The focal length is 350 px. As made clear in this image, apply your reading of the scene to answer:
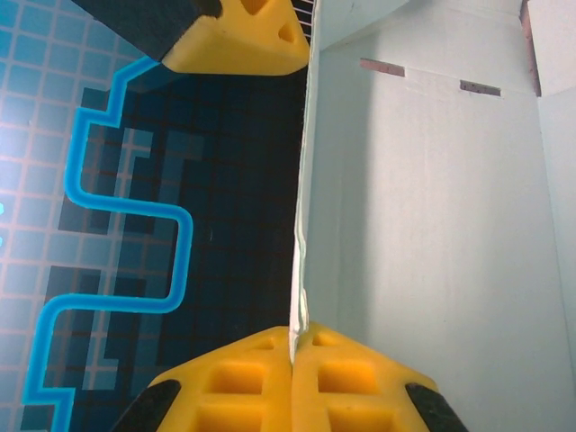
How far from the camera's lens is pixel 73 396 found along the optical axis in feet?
1.265

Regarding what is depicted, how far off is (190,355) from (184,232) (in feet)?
0.495

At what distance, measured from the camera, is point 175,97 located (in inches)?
17.79

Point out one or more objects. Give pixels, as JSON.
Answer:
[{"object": "panel", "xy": [432, 225]}]

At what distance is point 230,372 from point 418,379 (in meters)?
0.037

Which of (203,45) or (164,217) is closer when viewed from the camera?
(203,45)

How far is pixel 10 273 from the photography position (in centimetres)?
38.0

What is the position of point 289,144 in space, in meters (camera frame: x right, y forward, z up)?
(0.002, 0.491, 0.099)

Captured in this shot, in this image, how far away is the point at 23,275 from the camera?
383 millimetres

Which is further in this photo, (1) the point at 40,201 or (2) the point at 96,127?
(2) the point at 96,127

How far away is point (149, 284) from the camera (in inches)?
16.56

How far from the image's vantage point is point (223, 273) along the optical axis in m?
0.448

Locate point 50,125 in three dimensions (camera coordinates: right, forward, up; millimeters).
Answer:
(-278, 406, 105)

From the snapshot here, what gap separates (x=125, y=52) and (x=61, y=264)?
27.0 centimetres

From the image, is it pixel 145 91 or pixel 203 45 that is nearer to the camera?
pixel 203 45

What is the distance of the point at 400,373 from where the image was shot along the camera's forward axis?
66mm

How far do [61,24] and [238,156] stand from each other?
0.856 ft

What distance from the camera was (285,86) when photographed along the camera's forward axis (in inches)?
19.63
